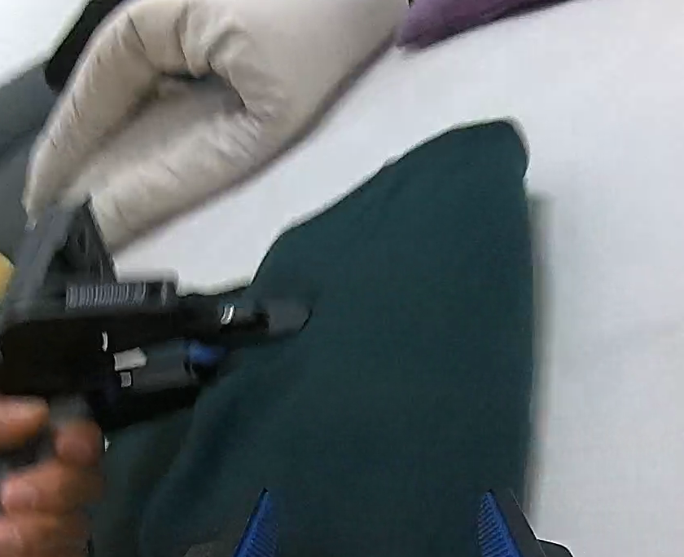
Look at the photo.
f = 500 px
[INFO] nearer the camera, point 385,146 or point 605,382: Point 605,382.
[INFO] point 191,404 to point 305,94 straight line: 58 centimeters.
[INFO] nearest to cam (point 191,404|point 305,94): Point 191,404.
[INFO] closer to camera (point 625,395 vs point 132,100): Point 625,395.
